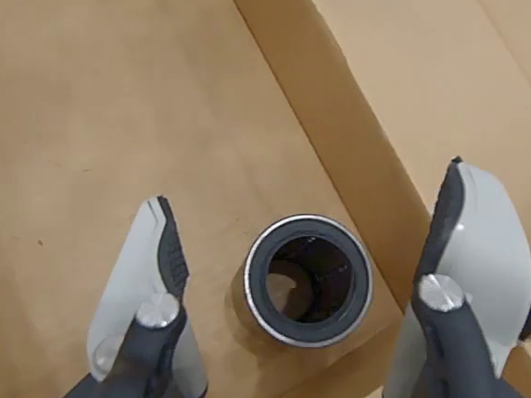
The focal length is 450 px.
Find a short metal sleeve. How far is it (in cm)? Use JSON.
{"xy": [308, 291], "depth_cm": 23.0}
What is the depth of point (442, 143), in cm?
22.1
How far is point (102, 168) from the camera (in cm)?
23.3
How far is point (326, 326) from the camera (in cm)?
17.0
